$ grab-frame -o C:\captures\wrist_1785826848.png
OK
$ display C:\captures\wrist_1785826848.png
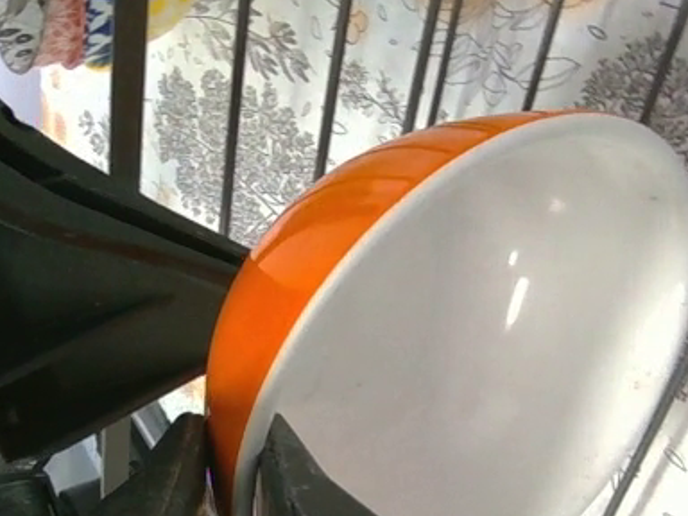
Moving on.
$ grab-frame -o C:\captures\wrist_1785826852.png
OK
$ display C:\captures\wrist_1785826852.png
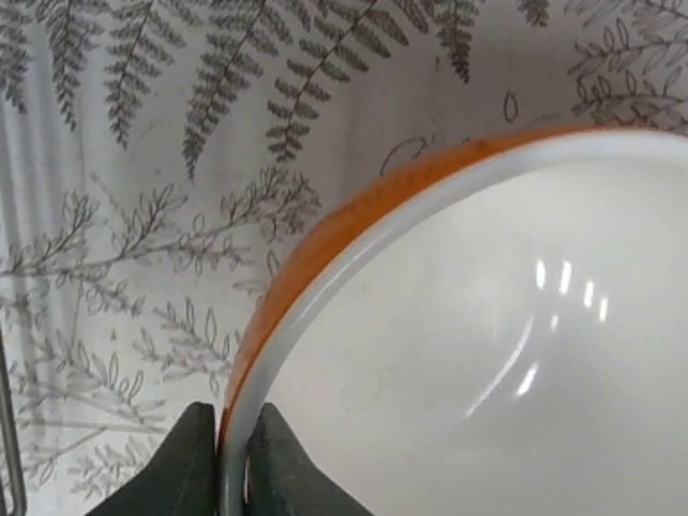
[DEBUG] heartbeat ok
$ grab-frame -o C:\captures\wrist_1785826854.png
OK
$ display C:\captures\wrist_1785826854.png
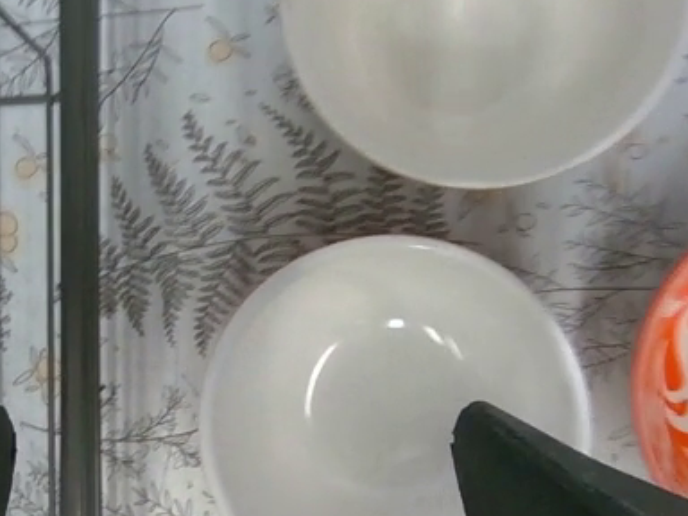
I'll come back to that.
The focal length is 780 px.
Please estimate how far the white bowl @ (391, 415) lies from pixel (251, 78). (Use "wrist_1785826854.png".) About 0.137m apart.
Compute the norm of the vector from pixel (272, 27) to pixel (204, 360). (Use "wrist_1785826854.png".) approx 0.128m
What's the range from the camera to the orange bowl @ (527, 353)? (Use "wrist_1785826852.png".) 0.181m from the camera.
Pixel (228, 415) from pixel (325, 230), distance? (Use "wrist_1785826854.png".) Roughly 0.083m in a straight line.
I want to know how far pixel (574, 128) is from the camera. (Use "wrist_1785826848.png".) It's about 0.135m away.
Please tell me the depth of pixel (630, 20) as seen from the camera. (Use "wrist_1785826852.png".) About 0.184m.
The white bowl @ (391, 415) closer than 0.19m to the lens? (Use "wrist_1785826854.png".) No
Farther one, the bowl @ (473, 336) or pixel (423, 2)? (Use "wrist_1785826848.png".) Pixel (423, 2) is farther.
